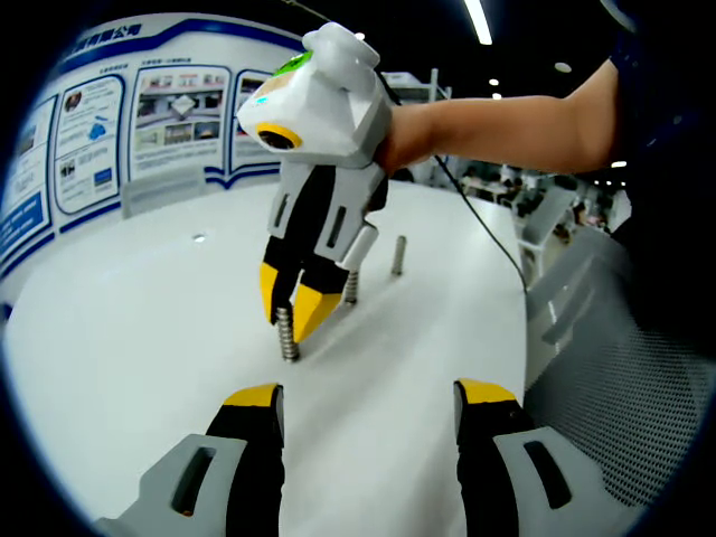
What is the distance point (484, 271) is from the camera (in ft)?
1.297

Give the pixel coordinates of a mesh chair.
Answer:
[627,370]

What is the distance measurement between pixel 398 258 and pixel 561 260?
0.887 feet

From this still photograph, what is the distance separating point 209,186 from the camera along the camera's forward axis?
69.16 inches

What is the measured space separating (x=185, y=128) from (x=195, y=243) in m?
1.871

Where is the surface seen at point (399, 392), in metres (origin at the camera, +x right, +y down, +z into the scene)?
(0.029, 0.095, 0.173)

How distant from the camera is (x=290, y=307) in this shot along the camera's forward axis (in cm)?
17.5

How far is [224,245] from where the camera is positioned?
390 mm

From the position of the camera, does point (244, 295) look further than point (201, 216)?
No

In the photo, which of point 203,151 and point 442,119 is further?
point 203,151

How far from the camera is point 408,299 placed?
295mm

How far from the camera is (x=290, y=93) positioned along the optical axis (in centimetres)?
7.9

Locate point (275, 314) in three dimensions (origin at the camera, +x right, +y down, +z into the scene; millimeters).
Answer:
(-68, 32, 172)

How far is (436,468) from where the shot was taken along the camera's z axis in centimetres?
11.4

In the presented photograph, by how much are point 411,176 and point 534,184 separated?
11.437 feet

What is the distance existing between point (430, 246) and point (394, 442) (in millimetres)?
398

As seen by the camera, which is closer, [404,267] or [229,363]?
[229,363]

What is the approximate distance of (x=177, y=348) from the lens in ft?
0.561
